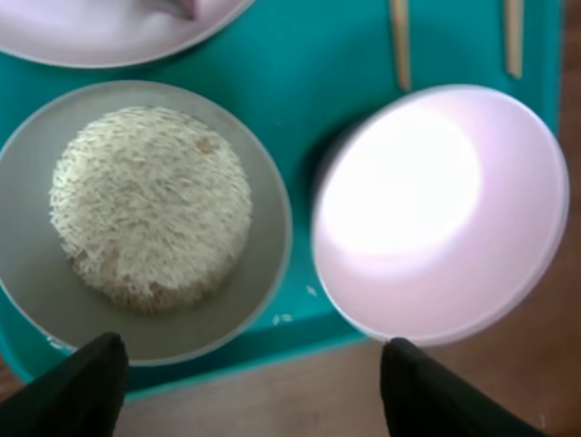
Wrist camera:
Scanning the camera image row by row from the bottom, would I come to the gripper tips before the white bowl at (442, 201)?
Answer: Yes
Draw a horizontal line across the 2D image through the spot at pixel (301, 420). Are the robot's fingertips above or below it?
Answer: Above
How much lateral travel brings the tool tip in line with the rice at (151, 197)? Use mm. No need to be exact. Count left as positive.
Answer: 49
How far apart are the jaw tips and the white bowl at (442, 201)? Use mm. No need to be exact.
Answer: 162
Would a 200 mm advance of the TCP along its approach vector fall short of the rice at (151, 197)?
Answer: No
